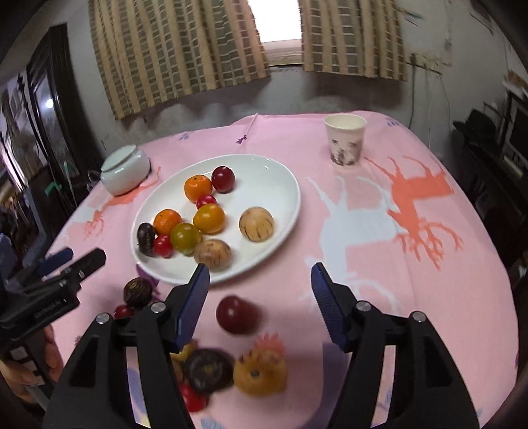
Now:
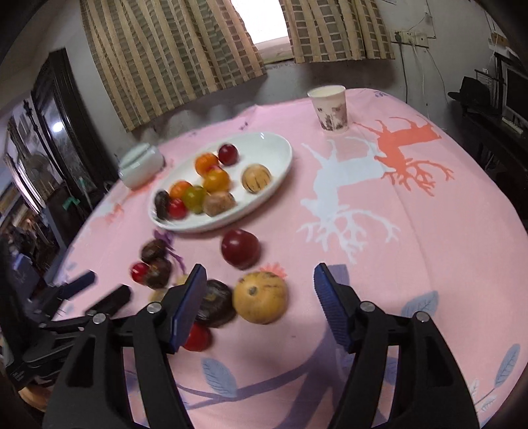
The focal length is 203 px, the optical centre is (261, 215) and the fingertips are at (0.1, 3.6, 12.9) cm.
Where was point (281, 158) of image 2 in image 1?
[287, 199]
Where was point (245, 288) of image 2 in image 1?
[245, 369]
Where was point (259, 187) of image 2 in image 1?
[259, 237]
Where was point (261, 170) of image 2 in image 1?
[264, 218]
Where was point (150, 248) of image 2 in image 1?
[134, 291]
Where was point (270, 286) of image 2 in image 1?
[272, 372]
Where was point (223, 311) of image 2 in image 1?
[220, 383]
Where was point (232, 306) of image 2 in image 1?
[229, 378]
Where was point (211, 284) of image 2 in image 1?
[209, 356]
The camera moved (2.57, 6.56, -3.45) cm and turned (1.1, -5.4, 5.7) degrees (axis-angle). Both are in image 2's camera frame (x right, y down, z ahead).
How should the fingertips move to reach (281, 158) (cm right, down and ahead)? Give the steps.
In image 1: (287, 199)
Lens distortion: small
Without the rotation = (287, 199) rotated by (-1.1, 5.4, -5.7) degrees = (305, 199)
Disparity in y = 199 - 158 = 41 px
Pixels from centre = 199 - 215 = -16 px
Depth = (focal length * move down - pixels from centre * move ahead) / disparity = (203 * 6.56 - (-16) * (-3.45)) / 41 = (1331.68 - 55.2) / 41 = 1276.48 / 41 = 31.1 cm
Right of the camera ~ 3.2 cm
Down from the camera ~ -9.0 cm
From the fingertips = (right, down, depth) - fingertips = (3.2, -9.0, 31.1) - (0.1, 3.6, 12.9) = (3.1, -12.6, 18.2) cm
If I closed now, would that point be between the fingertips? no
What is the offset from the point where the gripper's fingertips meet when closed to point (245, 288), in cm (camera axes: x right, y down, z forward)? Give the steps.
In image 1: (245, 369)
Lens distortion: too large to triangulate
Estimated depth ~ 16.0 cm
Right of the camera ~ -1.3 cm
Down from the camera ~ 6.0 cm
From the fingertips = (right, down, depth) - fingertips = (-1.3, 6.0, 16.0) - (0.1, 3.6, 12.9) = (-1.4, 2.4, 3.1) cm
If I closed now, would that point be between the fingertips? no
